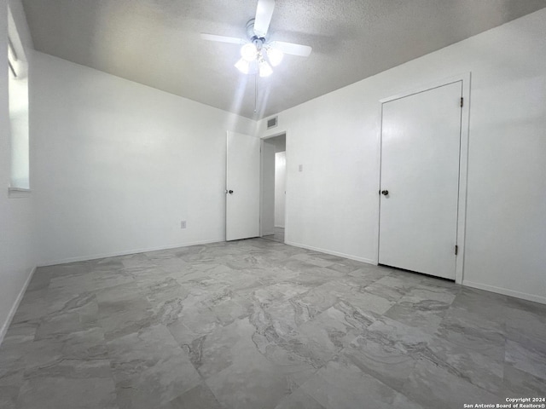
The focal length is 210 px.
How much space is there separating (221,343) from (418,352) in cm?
111

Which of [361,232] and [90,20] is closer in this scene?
[90,20]

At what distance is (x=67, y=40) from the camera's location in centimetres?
217

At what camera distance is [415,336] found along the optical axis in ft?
4.25

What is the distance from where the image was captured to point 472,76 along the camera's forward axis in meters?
2.02

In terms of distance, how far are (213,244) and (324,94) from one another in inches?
122

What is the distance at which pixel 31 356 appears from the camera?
1.08 meters

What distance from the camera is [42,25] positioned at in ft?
6.51

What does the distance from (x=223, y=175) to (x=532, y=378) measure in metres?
3.97

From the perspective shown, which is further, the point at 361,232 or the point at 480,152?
the point at 361,232

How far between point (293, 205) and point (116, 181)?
2.70m

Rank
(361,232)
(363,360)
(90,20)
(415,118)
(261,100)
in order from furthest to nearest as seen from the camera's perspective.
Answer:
(261,100) > (361,232) > (415,118) > (90,20) > (363,360)

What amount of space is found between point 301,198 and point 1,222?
10.4 ft

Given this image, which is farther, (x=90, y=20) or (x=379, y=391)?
(x=90, y=20)

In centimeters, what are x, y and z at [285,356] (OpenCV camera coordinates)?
(7, 82, 111)

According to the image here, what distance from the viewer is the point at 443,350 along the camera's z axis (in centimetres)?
118

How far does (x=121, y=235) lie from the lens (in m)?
2.94

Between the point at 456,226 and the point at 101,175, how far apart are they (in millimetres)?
4272

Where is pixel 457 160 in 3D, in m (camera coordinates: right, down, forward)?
(1.87, -0.45, 2.11)

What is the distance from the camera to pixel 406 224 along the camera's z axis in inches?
96.8

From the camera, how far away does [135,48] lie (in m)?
2.27

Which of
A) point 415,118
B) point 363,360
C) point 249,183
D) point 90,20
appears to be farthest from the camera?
point 249,183

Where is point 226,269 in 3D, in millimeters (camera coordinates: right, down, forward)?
(-549, 771, 2455)
